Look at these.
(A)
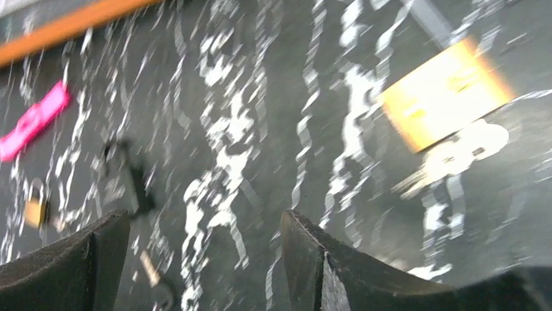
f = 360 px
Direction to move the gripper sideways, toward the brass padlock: left.
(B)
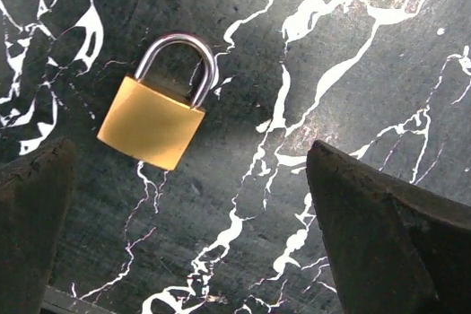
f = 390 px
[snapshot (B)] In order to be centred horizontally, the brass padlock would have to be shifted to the right.
